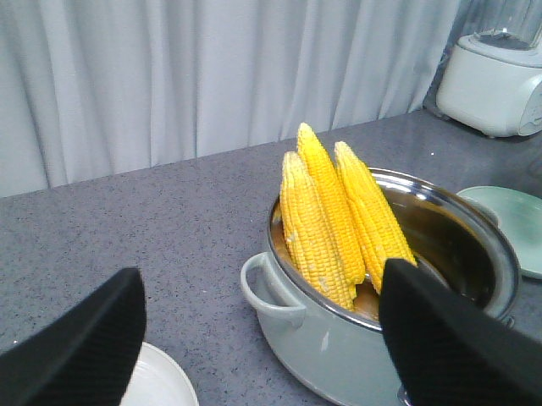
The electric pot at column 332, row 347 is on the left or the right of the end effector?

Right

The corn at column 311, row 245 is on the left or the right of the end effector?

Right

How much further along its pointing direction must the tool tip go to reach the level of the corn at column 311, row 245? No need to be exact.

25 centimetres

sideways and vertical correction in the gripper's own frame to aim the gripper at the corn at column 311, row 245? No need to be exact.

Right 5 centimetres, down 13 centimetres

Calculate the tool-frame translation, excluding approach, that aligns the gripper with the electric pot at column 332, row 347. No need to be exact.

Right 6 centimetres, down 18 centimetres

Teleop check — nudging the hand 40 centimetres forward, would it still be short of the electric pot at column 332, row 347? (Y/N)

N

